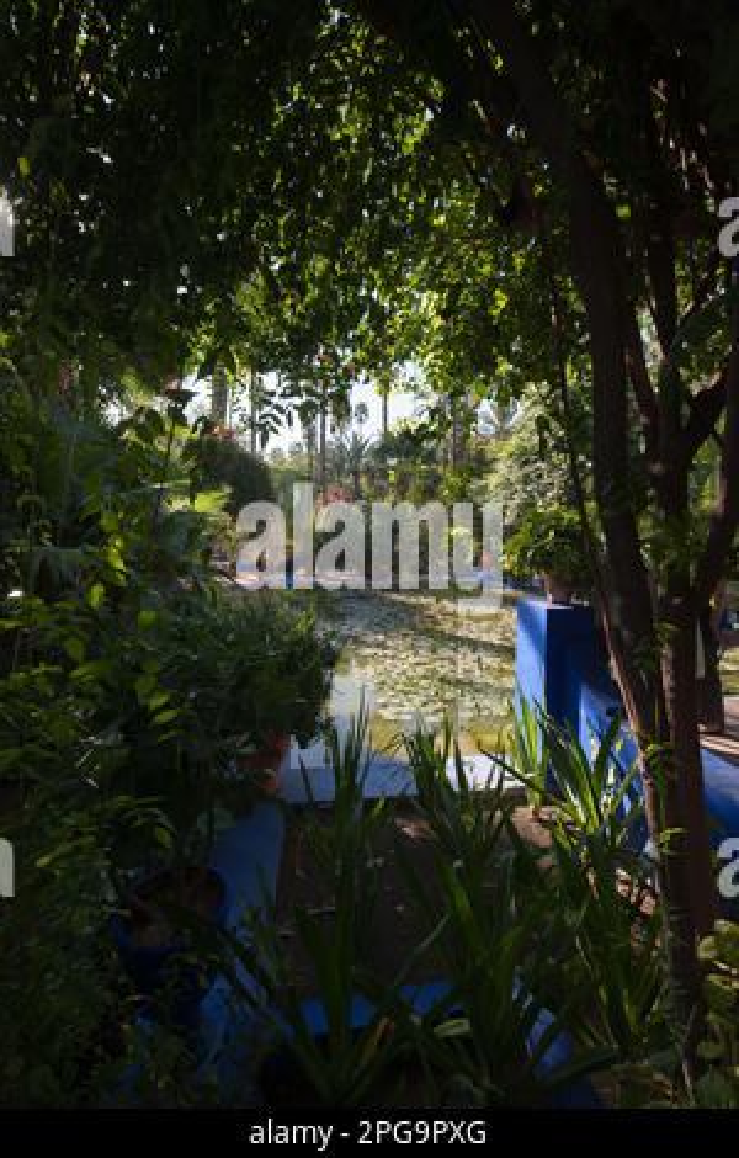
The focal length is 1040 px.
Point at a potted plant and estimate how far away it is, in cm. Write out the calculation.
Pixel: (208, 760)
Edges: (149, 996), (247, 597)
Apparent size = √((247 - 149)² + (996 - 597)²) = 411 px
Actual size ≈ 144.0 cm
Depth = focal length · actual size / apparent size = 1040 · 144.0 / 411 = 364.4 cm
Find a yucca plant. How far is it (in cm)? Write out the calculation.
Pixel: (331, 949)
Edges: (321, 1102), (360, 713)
Apparent size = √((360 - 321)² + (1102 - 713)²) = 391 px
Actual size ≈ 109.4 cm
Depth = focal length · actual size / apparent size = 1040 · 109.4 / 391 = 291.0 cm
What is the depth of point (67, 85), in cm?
244.8
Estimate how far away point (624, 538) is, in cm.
273.4
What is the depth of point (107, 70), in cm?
248.7
